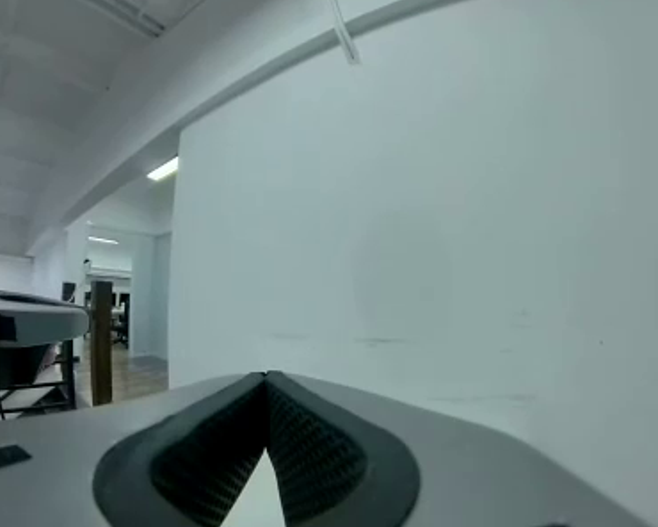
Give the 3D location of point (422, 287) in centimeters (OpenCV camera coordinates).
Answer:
(25.1, 6.5, 73.0)

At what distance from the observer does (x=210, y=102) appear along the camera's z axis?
113.8 centimetres

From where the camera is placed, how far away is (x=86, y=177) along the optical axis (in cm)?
195.1

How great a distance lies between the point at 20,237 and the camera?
3224 mm

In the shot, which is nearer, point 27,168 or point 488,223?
point 488,223

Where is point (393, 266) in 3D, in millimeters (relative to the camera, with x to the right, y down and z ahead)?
(182, 8, 766)

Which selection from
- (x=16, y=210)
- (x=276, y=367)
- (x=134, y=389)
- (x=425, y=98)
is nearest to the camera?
(x=425, y=98)

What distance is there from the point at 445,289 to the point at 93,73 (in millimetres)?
3813

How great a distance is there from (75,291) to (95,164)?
1691 millimetres

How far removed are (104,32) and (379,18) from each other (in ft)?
8.955

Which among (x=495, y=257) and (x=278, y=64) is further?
(x=278, y=64)

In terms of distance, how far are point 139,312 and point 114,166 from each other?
3.435 m

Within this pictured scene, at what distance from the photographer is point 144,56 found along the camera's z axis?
1673 mm

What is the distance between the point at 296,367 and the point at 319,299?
23.9 centimetres

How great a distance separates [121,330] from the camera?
4118 millimetres

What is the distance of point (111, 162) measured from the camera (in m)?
1.654

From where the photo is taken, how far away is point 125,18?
1.314 m

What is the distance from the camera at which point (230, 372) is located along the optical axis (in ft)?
3.184

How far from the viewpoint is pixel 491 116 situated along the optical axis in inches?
26.66

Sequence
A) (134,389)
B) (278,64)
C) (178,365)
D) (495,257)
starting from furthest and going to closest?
(134,389), (178,365), (278,64), (495,257)

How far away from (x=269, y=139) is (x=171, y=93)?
1.016 metres

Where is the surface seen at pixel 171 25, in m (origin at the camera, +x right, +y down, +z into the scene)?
(-1.230, -2.035, 1.516)

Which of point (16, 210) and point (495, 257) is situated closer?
point (495, 257)
